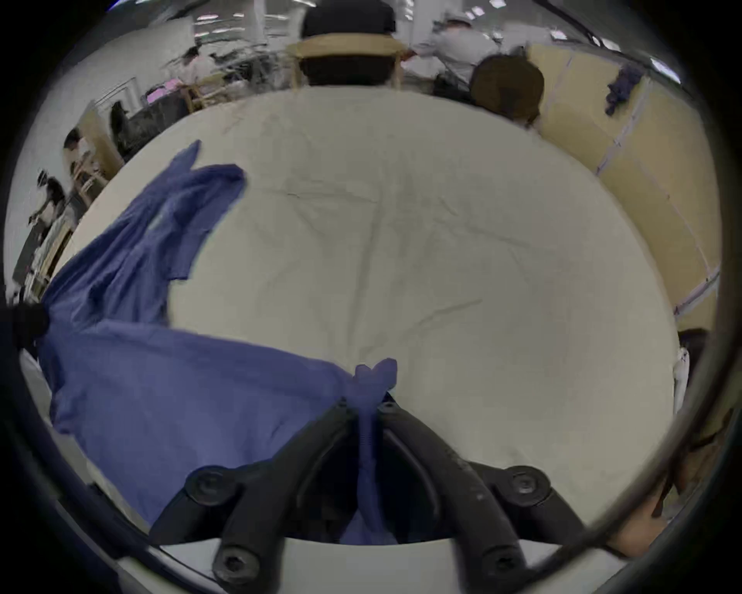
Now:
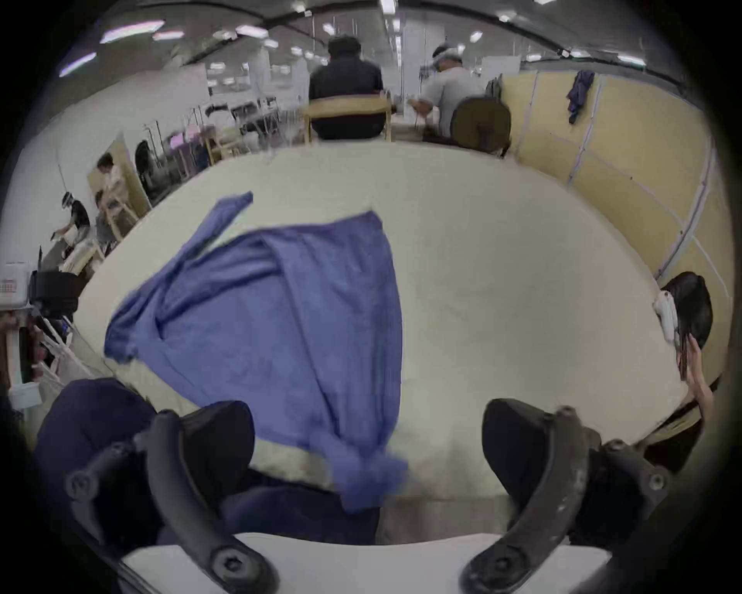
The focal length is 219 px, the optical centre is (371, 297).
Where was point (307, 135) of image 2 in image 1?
[295, 79]
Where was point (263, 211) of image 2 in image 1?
hidden
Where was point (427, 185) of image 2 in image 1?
[467, 167]
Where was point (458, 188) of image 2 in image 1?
[510, 180]
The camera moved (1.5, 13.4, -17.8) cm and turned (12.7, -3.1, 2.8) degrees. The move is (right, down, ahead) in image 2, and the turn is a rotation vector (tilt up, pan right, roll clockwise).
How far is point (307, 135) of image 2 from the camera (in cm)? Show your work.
Match in image 1: (295, 79)
Lens distortion: too large to triangulate
Depth ≈ 106.7 cm
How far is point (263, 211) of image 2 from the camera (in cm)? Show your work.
Match in image 1: hidden, so can't triangulate
Depth ≈ 41.8 cm
